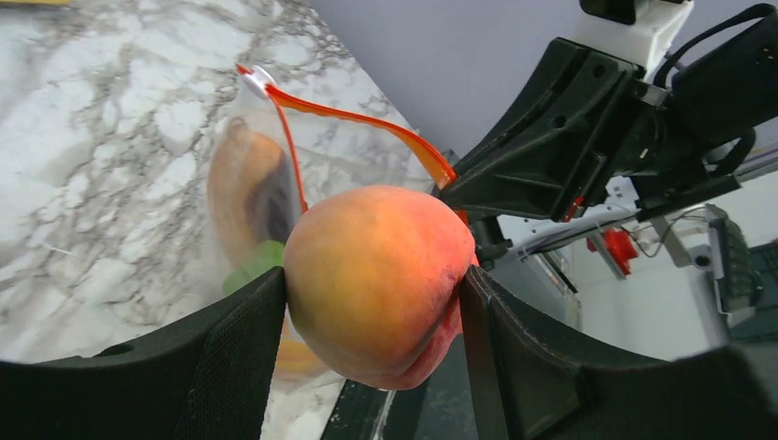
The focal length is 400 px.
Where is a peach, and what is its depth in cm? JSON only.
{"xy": [379, 252], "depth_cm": 12.1}
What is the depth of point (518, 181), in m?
0.242
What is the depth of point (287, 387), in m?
0.414
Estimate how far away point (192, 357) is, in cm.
7.4
